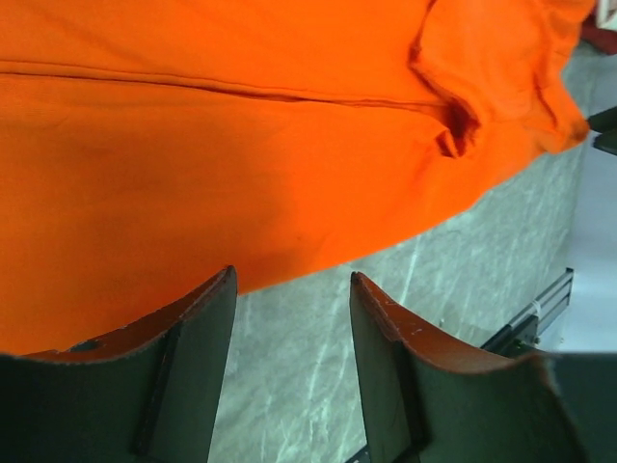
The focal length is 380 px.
Query: Report fingertip-to-orange cloth at pixel (281, 140) range.
Result: roughly 8.0 cm
